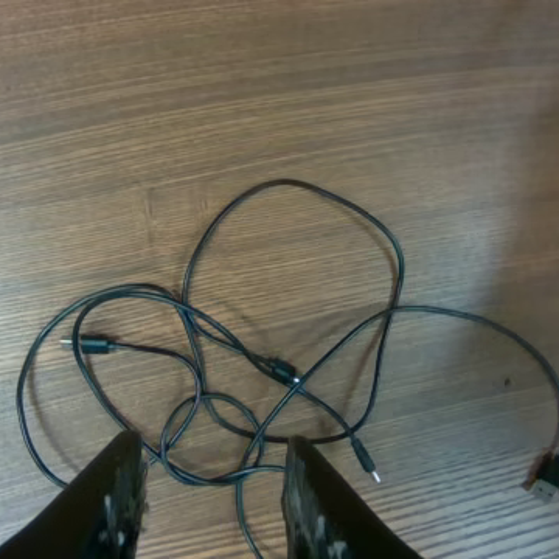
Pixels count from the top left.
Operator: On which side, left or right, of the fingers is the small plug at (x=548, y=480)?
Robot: right
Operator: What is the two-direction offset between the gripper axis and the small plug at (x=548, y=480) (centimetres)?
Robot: right 23.4, down 21.0
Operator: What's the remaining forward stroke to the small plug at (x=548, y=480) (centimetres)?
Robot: 18.5
